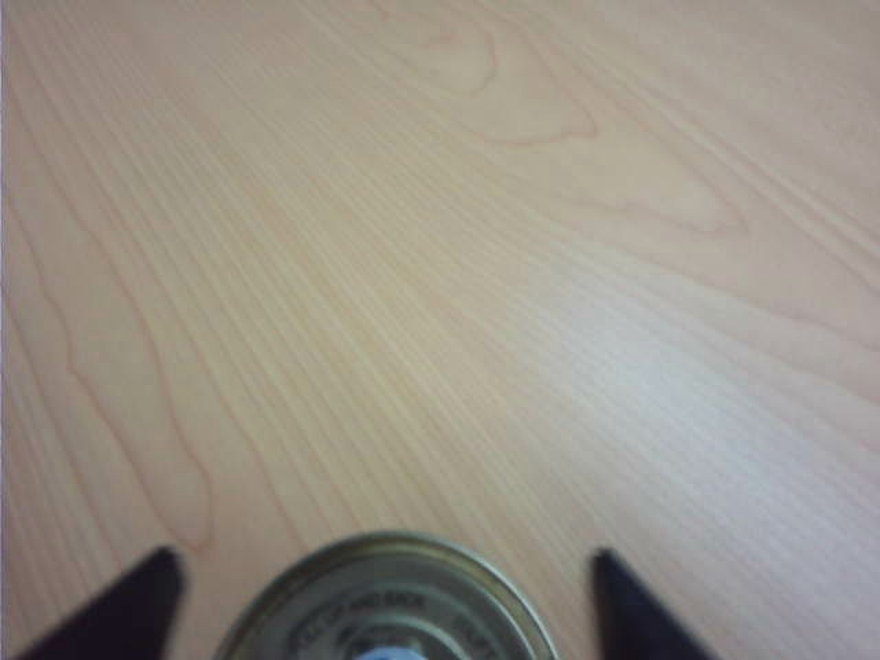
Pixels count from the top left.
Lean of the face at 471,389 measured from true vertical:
90°
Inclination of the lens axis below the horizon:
56°
